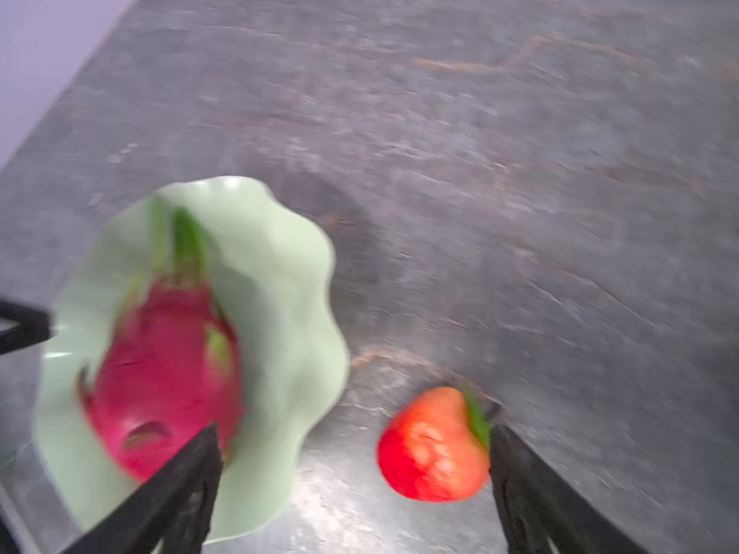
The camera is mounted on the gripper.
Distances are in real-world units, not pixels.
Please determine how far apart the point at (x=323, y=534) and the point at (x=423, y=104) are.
0.329 m.
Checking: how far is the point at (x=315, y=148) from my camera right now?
0.288 m.
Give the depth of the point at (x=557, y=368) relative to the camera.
0.219 m.
